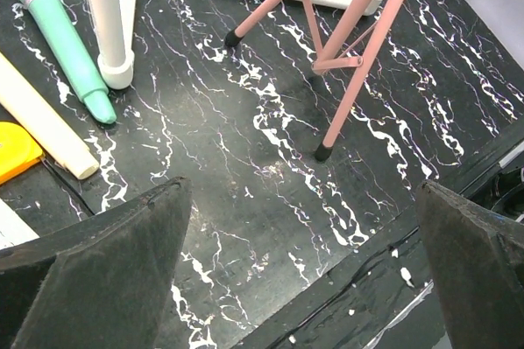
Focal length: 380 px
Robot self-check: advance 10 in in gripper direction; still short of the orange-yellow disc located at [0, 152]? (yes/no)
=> no
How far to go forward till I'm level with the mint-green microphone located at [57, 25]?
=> The axial distance from the jaws to the mint-green microphone located at [57, 25] is 11.6 in.
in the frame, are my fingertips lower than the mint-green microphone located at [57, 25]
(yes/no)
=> Yes.
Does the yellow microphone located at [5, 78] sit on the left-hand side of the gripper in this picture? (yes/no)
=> yes
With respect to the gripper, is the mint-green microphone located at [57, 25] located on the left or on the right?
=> In the photo, the mint-green microphone located at [57, 25] is found to the left of the gripper.
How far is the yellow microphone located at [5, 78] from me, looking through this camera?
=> From where the picture was taken, the yellow microphone located at [5, 78] is about 15.3 in away.
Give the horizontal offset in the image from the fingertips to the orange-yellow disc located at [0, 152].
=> The horizontal offset in the image from the tool tip to the orange-yellow disc located at [0, 152] is 12.0 in left.
